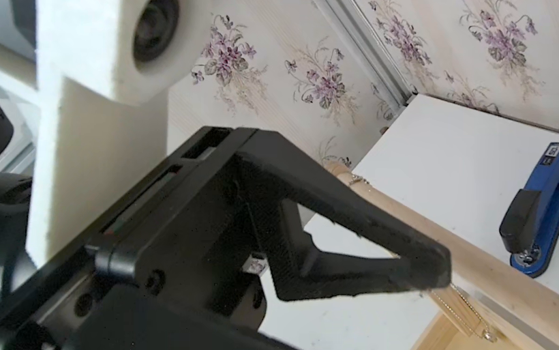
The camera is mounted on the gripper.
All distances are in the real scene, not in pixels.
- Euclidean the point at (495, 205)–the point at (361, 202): 18.4 in
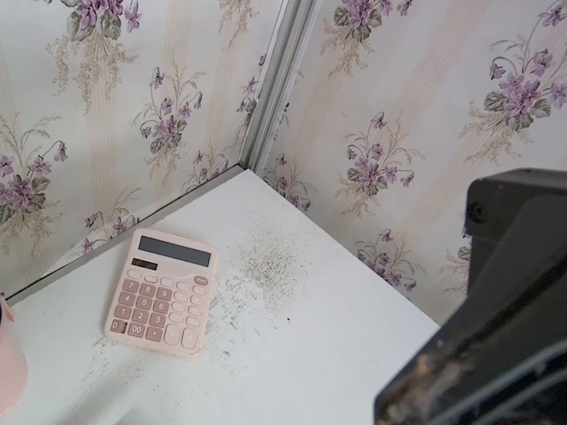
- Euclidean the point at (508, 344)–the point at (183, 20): 18.2 in
